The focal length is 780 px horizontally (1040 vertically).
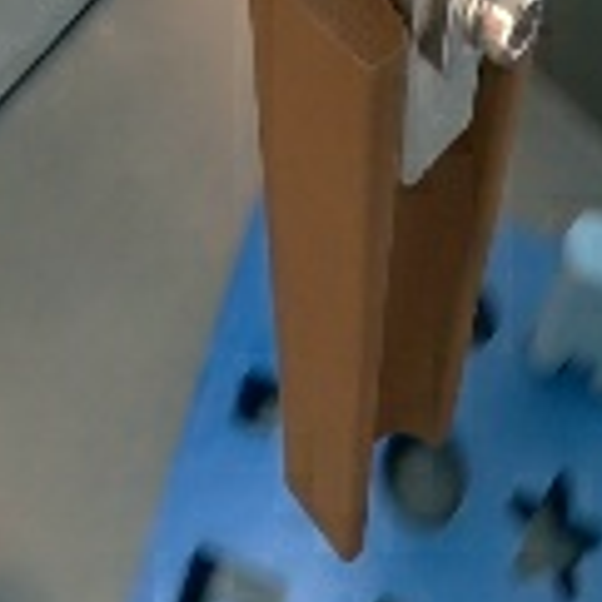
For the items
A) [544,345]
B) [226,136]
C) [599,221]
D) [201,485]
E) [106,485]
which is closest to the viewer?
[599,221]

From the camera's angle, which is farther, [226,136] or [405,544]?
[226,136]

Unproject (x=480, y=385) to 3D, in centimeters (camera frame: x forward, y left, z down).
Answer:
(39.7, -9.2, 3.2)

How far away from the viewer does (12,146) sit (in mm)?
526

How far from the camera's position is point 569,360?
377mm

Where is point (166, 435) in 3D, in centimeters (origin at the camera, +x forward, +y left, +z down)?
(46.3, 7.8, 5.8)

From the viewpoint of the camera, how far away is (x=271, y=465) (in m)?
0.40

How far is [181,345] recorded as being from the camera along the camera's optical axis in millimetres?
476

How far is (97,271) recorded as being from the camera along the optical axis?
49.5 cm

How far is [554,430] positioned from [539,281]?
0.197 feet

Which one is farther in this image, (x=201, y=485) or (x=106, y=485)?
(x=106, y=485)

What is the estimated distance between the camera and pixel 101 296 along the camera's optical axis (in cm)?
49.1

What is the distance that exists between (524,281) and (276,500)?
15.5 cm

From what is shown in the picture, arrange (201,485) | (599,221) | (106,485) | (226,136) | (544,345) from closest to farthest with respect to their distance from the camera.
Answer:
(599,221) → (544,345) → (201,485) → (106,485) → (226,136)

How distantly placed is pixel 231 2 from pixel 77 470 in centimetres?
25.4

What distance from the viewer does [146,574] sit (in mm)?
394

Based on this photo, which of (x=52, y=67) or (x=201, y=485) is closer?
(x=201, y=485)

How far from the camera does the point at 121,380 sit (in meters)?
0.47

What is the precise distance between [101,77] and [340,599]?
31.2 cm

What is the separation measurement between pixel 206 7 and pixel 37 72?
12.2cm

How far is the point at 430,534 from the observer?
382 millimetres

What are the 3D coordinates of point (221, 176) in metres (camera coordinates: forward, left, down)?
(0.502, 0.051, -0.061)

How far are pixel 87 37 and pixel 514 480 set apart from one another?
36.4 cm
